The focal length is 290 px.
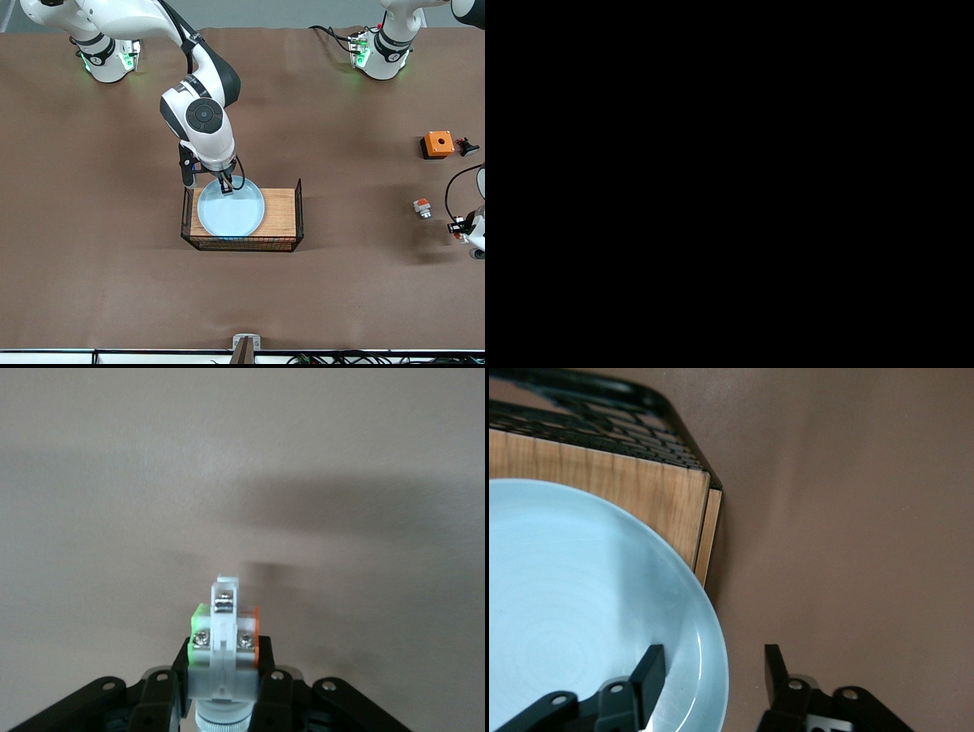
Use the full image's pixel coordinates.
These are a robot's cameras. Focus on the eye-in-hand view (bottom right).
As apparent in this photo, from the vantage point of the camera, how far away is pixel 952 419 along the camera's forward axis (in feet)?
0.932

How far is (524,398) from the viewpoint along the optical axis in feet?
0.315

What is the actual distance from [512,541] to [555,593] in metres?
0.031

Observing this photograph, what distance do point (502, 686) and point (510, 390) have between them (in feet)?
0.472

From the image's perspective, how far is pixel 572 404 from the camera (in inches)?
2.58

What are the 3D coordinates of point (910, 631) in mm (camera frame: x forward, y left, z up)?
(318, -194, -88)

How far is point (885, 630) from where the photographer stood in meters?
0.318

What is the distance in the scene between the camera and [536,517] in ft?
0.436

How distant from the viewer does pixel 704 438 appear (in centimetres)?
28.8

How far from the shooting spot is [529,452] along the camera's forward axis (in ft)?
0.455

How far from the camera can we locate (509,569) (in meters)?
0.141

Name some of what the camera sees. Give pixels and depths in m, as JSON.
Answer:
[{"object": "pale-blue plate", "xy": [579, 612], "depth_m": 0.146}, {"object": "wooden stand", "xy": [641, 488], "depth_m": 0.139}]

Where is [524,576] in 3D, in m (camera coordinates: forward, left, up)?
(0.142, 0.102, -0.013)

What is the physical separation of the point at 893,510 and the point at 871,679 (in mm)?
188

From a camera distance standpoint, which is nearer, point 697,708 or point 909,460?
point 697,708

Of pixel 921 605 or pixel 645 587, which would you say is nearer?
pixel 645 587

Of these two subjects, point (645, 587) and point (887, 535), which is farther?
point (887, 535)

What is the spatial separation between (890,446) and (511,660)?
34.3 centimetres
